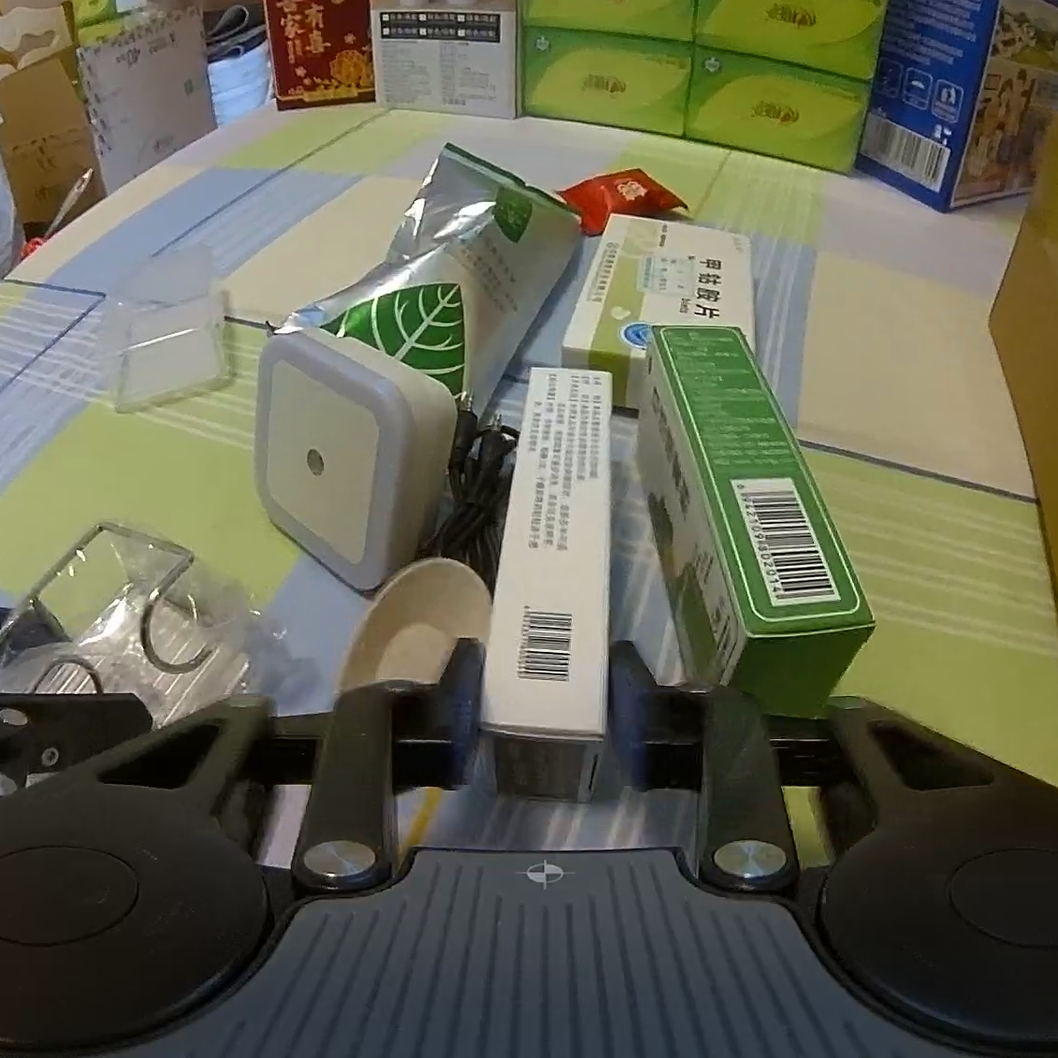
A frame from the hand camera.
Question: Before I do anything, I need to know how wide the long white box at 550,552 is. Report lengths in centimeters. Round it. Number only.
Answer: 2

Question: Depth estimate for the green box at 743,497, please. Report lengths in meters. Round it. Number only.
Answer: 0.16

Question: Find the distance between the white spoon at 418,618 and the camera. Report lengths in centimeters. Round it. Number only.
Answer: 17

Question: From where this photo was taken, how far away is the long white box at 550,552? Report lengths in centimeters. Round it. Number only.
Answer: 15

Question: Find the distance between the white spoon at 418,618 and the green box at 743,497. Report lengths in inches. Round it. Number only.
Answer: 3

